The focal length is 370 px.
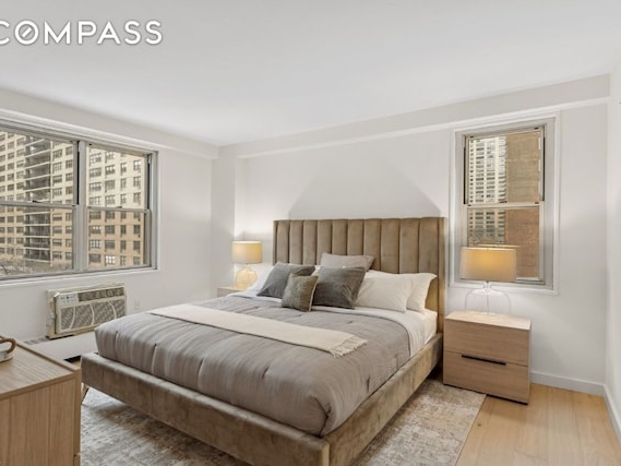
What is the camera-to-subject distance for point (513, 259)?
9.50ft

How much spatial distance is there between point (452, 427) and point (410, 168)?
2422mm

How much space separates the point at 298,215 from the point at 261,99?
1625 mm

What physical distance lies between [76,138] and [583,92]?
477 centimetres

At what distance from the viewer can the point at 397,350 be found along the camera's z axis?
2506 mm

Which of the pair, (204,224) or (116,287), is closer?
(116,287)

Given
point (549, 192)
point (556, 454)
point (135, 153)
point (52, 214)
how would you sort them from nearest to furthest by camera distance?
point (556, 454) < point (549, 192) < point (52, 214) < point (135, 153)

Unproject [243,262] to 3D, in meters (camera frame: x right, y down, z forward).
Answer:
(-0.83, 0.37, 4.58)

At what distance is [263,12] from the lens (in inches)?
82.1

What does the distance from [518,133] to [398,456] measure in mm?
2855

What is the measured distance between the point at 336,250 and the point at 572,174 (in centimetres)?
227

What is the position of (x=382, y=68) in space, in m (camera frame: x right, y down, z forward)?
(0.55, -1.25, 2.76)

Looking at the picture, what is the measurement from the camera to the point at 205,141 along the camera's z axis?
4.96 meters

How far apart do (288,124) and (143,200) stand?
6.81ft

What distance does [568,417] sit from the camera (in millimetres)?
2546

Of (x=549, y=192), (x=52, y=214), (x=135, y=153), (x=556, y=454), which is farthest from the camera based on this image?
(x=135, y=153)

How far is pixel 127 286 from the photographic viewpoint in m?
4.26

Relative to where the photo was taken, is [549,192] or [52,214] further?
[52,214]

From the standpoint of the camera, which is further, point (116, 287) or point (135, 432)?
point (116, 287)

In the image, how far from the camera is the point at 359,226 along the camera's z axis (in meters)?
3.95

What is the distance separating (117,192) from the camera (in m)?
4.36

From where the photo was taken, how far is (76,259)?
12.9 feet

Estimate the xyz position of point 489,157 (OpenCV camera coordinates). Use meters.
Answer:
(1.70, -0.72, 3.44)
